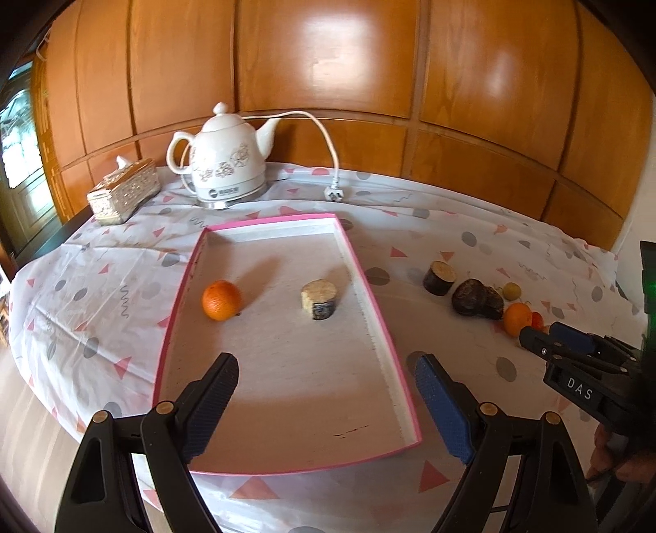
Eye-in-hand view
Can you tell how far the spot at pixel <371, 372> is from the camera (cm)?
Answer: approximately 20.0cm
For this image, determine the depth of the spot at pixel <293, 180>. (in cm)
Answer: approximately 50.4cm
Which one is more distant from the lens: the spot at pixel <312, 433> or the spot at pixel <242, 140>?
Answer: the spot at pixel <242, 140>
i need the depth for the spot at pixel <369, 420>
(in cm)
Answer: approximately 16.9cm
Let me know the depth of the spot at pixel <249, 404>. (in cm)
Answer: approximately 17.5cm
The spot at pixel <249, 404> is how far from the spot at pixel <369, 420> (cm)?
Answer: approximately 9.3cm
